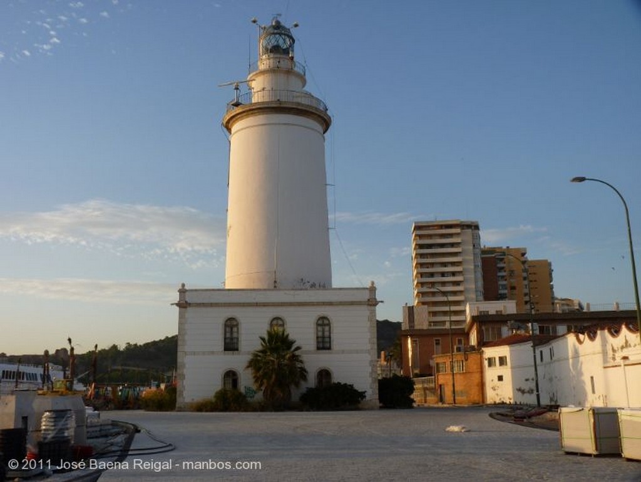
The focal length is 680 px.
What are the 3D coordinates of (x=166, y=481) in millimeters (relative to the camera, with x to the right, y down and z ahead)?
(-2568, 4006, 11391)

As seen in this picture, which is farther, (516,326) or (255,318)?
(516,326)

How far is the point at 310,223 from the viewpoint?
130 ft

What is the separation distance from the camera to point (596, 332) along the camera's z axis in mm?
28906

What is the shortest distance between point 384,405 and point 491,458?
25443mm

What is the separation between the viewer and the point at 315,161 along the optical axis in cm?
4094

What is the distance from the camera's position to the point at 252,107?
133 ft

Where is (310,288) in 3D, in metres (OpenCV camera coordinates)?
(-0.54, 2.64, 37.81)

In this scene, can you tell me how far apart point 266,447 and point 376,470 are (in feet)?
15.6

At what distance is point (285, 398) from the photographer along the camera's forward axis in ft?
116

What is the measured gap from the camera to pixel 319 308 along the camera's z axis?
37.5 metres

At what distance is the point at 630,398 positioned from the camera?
81.4 ft

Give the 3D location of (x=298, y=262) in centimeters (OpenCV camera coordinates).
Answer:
(-124, 122, 3906)

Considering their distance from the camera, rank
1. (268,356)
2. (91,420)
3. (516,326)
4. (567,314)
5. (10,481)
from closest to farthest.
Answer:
(10,481) < (91,420) < (268,356) < (516,326) < (567,314)

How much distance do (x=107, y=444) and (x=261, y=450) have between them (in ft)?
15.3

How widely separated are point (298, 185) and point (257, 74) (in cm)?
783

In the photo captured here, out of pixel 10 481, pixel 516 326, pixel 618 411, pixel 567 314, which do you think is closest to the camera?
pixel 10 481

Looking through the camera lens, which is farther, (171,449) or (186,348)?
(186,348)

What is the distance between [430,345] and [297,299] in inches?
1293

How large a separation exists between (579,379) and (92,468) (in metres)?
24.4

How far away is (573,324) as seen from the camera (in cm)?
5447

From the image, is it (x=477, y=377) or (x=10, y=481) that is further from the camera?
(x=477, y=377)

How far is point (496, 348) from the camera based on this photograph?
4709 cm
